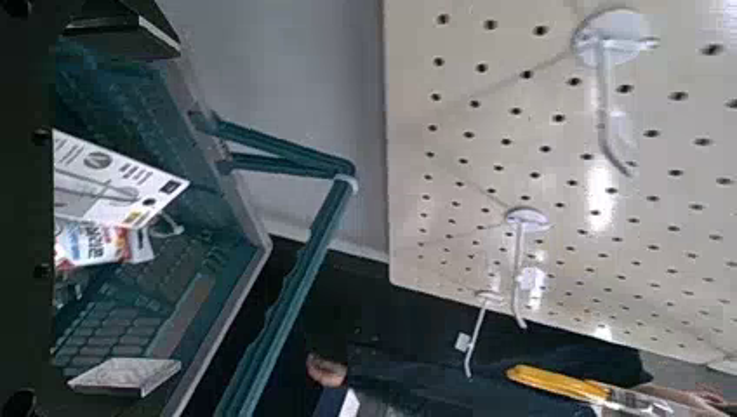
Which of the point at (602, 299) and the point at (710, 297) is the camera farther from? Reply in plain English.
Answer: Checking the point at (602, 299) against the point at (710, 297), the farther from the camera turns out to be the point at (602, 299).
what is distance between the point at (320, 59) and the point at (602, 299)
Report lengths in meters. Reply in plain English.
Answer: The Euclidean distance from the point at (320, 59) to the point at (602, 299) measures 0.387 m.
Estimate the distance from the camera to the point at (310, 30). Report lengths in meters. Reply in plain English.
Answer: The range from the camera to the point at (310, 30) is 0.311 m.
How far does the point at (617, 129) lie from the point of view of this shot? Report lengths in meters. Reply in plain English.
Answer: The range from the camera to the point at (617, 129) is 0.251 m.
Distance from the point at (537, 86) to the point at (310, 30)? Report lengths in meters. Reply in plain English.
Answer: The point at (537, 86) lies at a distance from the point at (310, 30) of about 0.185 m.
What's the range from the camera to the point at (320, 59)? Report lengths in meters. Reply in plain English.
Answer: The photo places the point at (320, 59) at a depth of 0.332 m.
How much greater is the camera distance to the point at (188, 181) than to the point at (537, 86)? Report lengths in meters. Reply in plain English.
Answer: The distance from the camera to the point at (188, 181) minus the distance to the point at (537, 86) comes out to 0.094 m.
